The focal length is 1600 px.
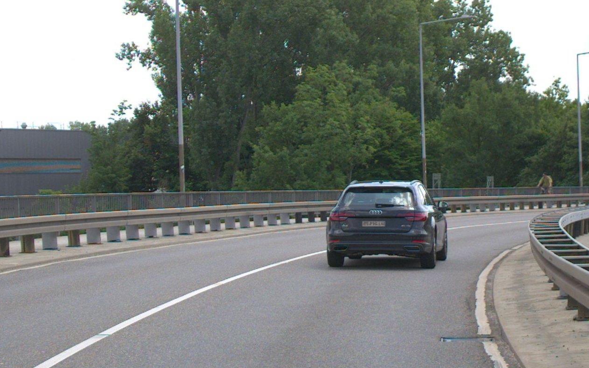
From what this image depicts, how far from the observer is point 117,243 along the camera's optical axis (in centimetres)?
3254

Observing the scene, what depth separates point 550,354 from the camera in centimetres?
1321

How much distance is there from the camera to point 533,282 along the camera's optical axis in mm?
21388

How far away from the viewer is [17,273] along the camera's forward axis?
24.0 metres

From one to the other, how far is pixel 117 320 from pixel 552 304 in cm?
490

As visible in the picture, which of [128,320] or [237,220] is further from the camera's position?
[237,220]

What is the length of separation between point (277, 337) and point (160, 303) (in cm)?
402

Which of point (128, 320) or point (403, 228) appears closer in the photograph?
point (128, 320)

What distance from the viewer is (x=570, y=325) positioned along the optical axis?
1543cm

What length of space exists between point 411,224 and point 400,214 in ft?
0.80

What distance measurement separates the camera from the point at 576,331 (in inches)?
580

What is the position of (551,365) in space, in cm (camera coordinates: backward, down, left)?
(-1252, 142, -201)

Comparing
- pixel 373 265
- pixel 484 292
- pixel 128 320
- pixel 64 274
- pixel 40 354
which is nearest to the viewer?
pixel 40 354

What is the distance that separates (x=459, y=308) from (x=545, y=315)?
2.11 meters

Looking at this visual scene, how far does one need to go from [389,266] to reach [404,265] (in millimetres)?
589

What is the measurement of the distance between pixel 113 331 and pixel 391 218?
1006cm

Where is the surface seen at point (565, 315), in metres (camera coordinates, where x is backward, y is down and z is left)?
(-16.62, 1.35, -2.82)

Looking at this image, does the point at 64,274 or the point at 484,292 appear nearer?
the point at 484,292

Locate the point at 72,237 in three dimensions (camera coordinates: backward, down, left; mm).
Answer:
(-29882, 998, 4164)

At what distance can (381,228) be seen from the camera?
24884 millimetres

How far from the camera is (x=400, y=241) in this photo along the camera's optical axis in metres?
24.8

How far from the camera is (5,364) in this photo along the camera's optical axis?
41.6 feet

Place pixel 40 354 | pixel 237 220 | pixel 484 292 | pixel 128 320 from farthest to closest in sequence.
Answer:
1. pixel 237 220
2. pixel 484 292
3. pixel 128 320
4. pixel 40 354
